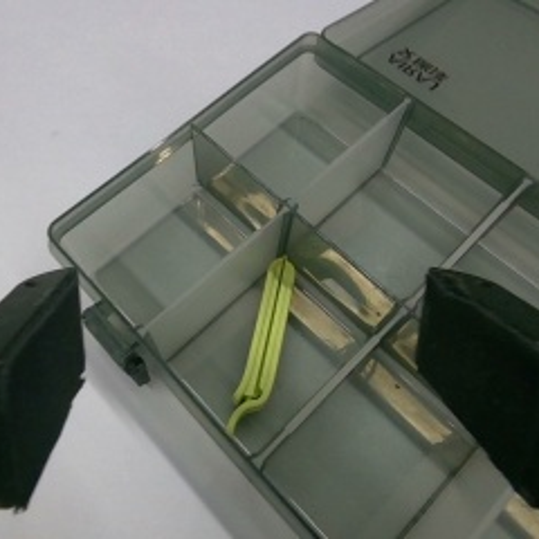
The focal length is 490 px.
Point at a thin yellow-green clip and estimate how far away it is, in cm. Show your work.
Pixel: (252, 394)
Opposite edges: (247, 413), (288, 261)
Apparent size = sqrt((288 - 247)**2 + (413 - 261)**2) = 157 px
Actual size ~ 5.9 cm
Distance = focal length * actual size / apparent size = 490 * 5.9 / 157 = 18.4 cm
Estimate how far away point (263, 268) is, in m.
0.186
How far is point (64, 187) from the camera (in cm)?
21.6
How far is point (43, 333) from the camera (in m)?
0.075
